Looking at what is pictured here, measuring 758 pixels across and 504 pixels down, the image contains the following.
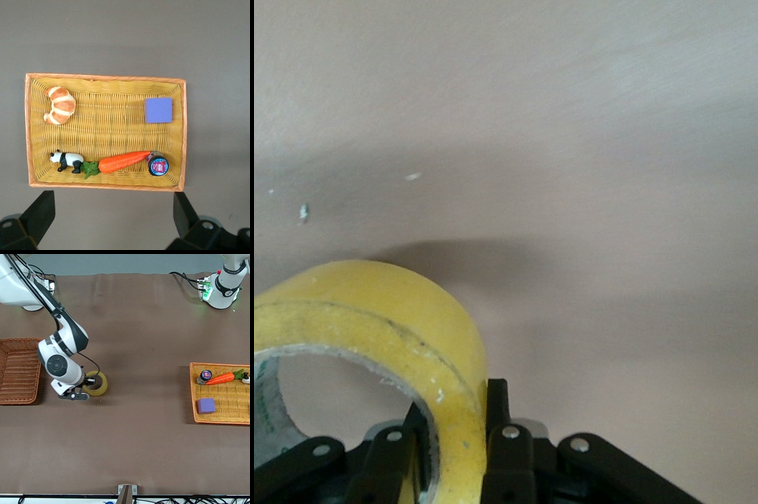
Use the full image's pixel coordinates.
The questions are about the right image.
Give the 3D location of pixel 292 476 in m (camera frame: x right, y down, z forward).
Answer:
(-0.052, 0.054, 0.095)

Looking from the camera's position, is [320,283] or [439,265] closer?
[320,283]

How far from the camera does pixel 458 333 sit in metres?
0.143

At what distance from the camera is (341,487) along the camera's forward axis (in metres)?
0.103

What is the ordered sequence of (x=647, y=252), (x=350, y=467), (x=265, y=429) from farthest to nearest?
(x=647, y=252) → (x=265, y=429) → (x=350, y=467)

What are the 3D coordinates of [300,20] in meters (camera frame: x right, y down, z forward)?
(-0.084, -0.095, 0.162)

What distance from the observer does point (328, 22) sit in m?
0.163

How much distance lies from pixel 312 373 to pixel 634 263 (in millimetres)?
172

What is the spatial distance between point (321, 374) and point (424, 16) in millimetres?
177

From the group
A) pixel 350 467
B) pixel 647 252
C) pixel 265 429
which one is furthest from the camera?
pixel 647 252

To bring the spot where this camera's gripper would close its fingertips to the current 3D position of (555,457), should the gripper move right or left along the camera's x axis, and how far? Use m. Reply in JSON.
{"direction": "right", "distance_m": 0.031}

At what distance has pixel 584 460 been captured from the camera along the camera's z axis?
103mm

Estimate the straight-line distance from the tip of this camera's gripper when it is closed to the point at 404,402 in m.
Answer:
0.064

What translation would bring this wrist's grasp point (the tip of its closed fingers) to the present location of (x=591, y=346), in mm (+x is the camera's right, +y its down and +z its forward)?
(60, -12, 43)

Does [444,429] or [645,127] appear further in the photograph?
[645,127]

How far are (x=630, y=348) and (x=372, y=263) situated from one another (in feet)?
0.435

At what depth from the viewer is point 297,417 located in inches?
8.40

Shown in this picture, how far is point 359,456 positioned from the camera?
113mm

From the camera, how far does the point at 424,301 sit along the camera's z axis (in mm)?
139

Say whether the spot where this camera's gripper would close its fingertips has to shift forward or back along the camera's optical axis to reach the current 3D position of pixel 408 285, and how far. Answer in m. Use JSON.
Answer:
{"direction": "back", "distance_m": 0.019}

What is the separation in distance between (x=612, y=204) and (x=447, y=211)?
0.075 m

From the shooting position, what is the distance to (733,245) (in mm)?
192

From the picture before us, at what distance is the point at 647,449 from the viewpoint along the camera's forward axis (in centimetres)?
22.5

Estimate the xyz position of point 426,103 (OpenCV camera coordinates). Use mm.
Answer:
(-34, -64, 172)

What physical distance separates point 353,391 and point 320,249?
7.8 cm

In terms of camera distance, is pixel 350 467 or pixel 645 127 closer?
pixel 350 467

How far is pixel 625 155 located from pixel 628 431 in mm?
146
